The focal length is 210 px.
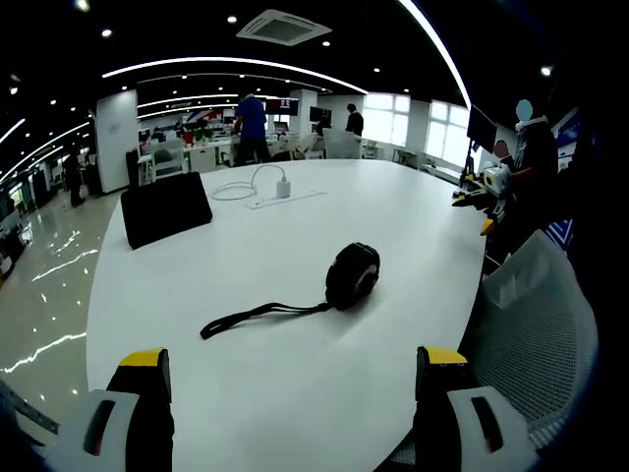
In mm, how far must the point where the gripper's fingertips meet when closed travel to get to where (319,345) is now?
143

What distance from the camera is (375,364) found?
0.22 meters

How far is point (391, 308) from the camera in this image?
11.71 inches

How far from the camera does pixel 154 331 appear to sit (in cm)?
22.6

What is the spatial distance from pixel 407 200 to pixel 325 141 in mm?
1061

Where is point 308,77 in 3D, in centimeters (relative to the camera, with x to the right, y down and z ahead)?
(17.4, -496.0, 447.6)

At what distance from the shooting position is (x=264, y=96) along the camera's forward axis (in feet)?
17.65

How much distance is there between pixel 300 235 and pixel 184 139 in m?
4.01

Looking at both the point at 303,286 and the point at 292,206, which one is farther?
the point at 292,206

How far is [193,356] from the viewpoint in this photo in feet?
0.69

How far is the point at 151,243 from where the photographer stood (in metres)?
0.41

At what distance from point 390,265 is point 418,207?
0.48m

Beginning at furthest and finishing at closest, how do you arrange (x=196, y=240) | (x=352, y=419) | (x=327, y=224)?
(x=327, y=224), (x=196, y=240), (x=352, y=419)

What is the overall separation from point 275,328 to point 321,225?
31.4cm

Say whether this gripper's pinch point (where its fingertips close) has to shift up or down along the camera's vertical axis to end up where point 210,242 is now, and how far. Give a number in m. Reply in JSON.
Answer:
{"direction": "up", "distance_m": 0.075}

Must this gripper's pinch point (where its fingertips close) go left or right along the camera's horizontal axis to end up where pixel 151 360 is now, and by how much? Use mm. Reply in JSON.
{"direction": "left", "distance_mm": 75}

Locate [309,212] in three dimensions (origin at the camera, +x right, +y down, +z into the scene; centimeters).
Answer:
(1.9, -10.4, 57.9)

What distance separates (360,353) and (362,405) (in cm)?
7.1

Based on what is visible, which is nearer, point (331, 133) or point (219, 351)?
point (219, 351)

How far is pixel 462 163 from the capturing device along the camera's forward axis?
12.352ft

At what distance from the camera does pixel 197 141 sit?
120.86 inches

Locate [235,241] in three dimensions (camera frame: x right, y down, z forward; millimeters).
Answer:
(-143, -18, 434)

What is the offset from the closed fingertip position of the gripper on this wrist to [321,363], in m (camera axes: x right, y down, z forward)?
(0.020, 0.076, 0.107)

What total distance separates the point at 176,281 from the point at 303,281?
0.22 m

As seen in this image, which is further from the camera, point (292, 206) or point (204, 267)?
point (292, 206)

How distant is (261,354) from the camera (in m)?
0.23

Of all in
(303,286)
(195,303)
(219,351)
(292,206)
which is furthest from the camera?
(292,206)
